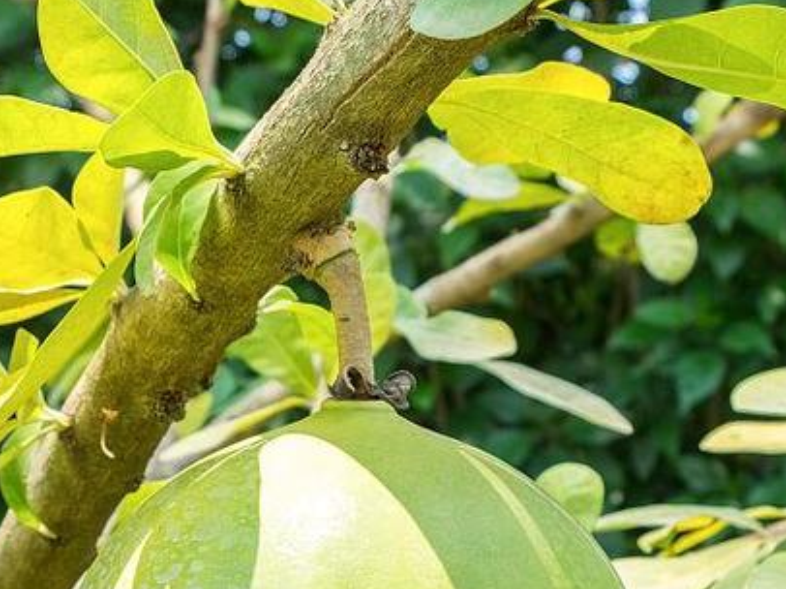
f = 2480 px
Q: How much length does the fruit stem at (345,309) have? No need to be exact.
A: about 2 in
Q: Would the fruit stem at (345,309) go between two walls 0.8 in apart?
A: yes
